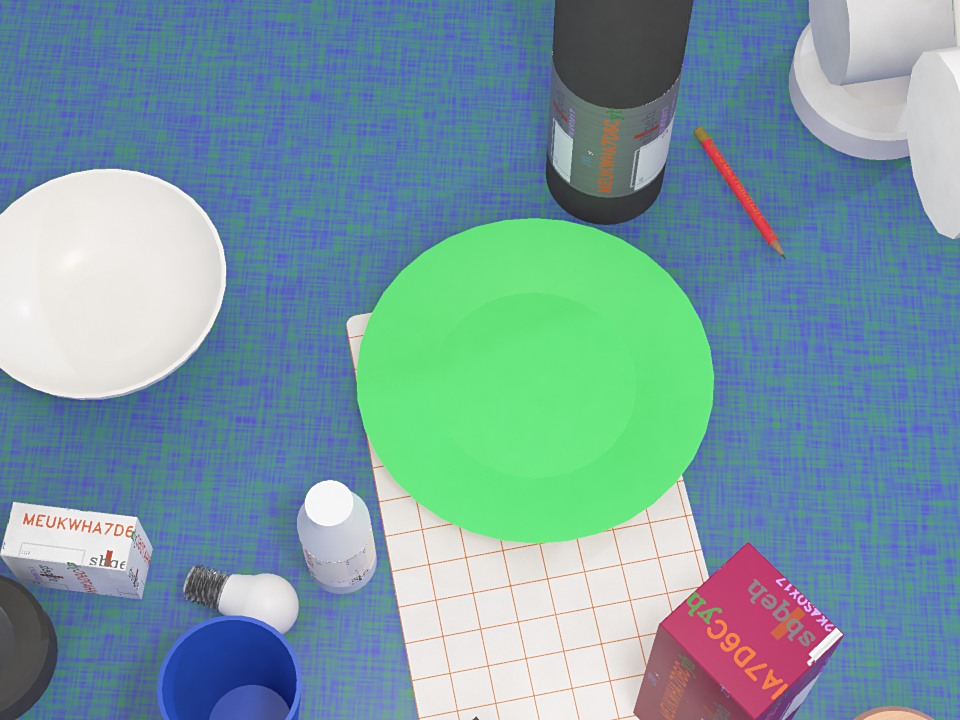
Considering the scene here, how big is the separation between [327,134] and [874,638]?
545mm

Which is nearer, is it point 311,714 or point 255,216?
point 311,714

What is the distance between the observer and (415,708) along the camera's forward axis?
1.176m

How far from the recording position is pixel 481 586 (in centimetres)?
120.9

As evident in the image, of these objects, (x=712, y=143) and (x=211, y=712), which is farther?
(x=712, y=143)

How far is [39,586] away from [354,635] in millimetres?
216

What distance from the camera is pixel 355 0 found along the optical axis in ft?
4.646

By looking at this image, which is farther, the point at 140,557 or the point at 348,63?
the point at 348,63

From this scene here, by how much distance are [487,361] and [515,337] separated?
0.090ft

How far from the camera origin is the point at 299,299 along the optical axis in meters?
1.304

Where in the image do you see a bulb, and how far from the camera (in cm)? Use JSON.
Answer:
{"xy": [244, 595], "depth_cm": 116.8}

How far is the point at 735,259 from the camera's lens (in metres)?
1.316

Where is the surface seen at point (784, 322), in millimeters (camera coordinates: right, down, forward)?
(219, -27, 1294)

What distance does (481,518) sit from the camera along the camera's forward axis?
1213mm

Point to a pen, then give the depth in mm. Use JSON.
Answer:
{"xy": [738, 190], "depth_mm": 1332}

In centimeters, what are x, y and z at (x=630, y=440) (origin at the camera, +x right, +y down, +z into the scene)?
(10.4, 5.6, 124.7)

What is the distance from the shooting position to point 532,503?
4.012 feet

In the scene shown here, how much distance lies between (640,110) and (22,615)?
52.2 centimetres

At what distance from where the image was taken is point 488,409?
1260 millimetres
